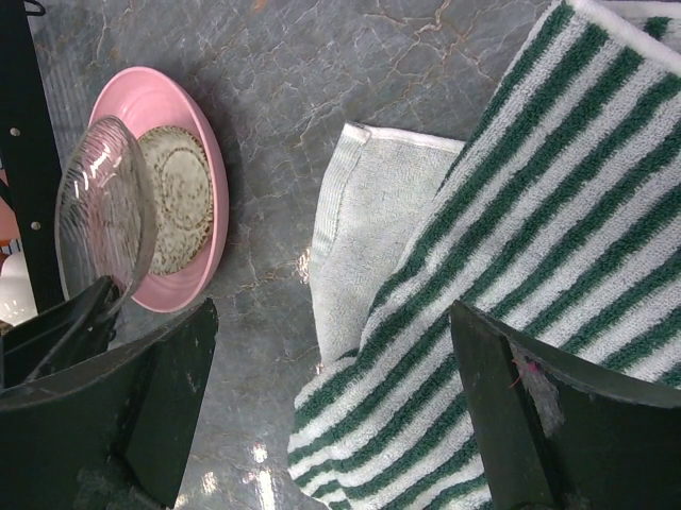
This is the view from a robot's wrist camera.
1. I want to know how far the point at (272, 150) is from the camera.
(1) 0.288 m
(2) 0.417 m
(1)
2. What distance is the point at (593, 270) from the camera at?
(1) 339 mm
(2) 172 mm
(2)
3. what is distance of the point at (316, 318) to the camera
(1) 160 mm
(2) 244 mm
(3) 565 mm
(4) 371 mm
(2)
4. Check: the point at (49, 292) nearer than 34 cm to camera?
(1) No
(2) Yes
(1)
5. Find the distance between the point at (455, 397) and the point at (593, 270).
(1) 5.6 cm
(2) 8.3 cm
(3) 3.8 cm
(2)
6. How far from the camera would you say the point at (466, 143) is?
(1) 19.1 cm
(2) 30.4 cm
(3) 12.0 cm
(1)
